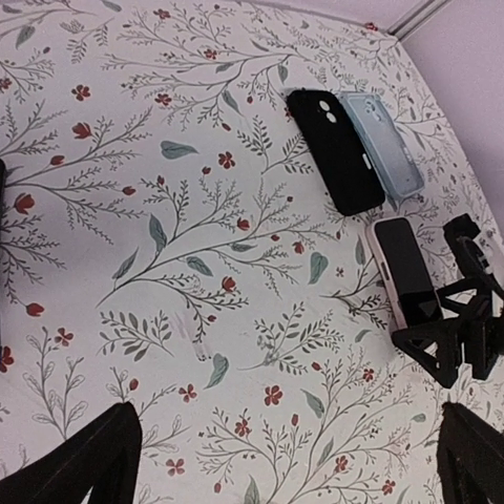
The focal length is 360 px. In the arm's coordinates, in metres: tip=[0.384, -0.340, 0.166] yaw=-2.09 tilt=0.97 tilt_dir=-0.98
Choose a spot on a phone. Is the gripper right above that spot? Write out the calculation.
Phone: pixel (333, 141)
Going straight down, the gripper lands at: (161, 398)
Offset right in the picture ≈ 0.151 m
Offset up in the picture ≈ 0.265 m
Picture right, in the arm's axes = (cos(yaw), sin(yaw)) = (cos(-2.09), sin(-2.09)) = (-0.496, -0.868)
Picture up, in the arm's axes = (-sin(yaw), cos(yaw)) = (0.868, -0.496)
Move = offset right * picture right + offset up * picture up = 0.151 * (-0.496, -0.868) + 0.265 * (0.868, -0.496) = (0.155, -0.263) m
Target = tip + move = (0.384, -0.340) + (0.155, -0.263) = (0.539, -0.603) m
Distance to move = sqrt(0.155^2 + (-0.263)^2) = 0.305 m
Lined up (within 0.02 m)? 0.305 >= 0.02, so no
